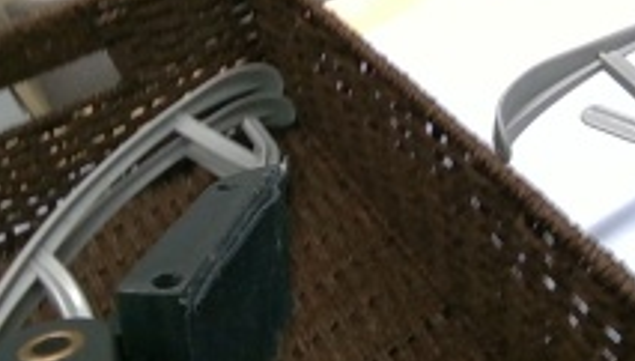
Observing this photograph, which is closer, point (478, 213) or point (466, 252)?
point (478, 213)

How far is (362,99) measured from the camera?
278 mm

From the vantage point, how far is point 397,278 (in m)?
0.308

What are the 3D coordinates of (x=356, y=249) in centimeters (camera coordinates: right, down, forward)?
(2.0, 3.4, 32.7)

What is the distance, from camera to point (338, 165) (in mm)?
367

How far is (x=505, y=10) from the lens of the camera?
46.1 cm

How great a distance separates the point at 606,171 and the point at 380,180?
0.426 feet

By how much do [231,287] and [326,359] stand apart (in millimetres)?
217

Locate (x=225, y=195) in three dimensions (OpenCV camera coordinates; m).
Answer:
(-0.013, 0.002, 0.097)

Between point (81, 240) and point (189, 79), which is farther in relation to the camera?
point (189, 79)

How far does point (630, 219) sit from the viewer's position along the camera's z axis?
307 mm

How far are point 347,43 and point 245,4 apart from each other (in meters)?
0.119

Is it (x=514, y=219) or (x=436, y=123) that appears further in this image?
(x=436, y=123)

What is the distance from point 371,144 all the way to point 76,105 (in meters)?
0.166

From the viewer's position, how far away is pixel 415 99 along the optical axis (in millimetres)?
225

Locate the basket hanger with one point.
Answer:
(159,141)

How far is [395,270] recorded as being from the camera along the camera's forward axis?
312 millimetres

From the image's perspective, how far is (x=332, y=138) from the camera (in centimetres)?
35.3
